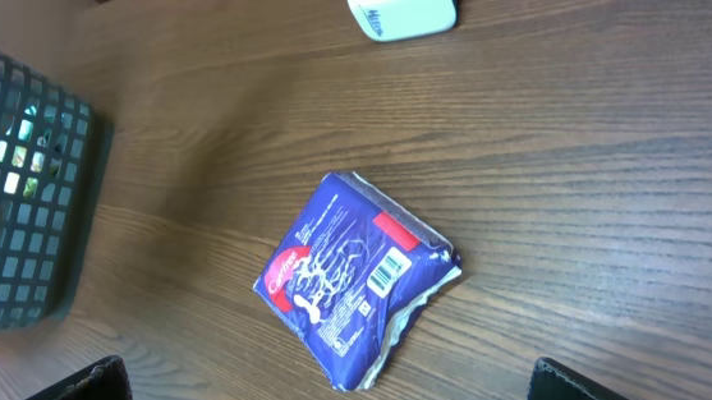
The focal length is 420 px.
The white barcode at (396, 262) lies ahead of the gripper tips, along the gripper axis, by 180 mm.
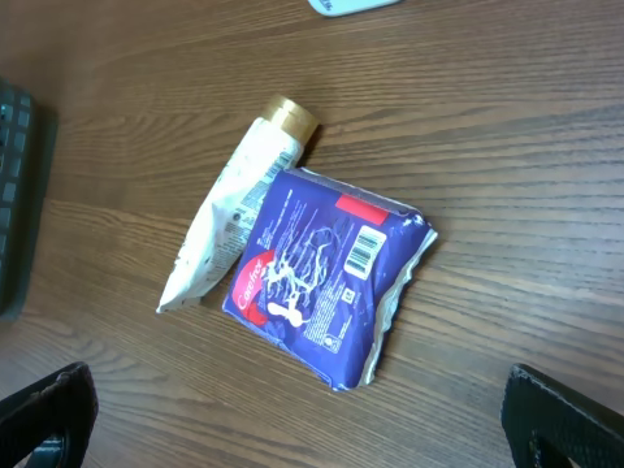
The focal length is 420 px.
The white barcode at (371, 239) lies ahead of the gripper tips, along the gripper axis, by 180 mm.
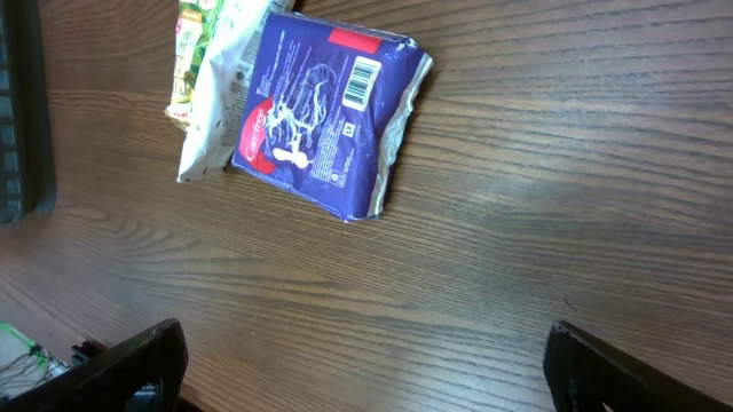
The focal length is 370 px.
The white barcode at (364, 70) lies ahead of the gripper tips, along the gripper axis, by 183 mm.
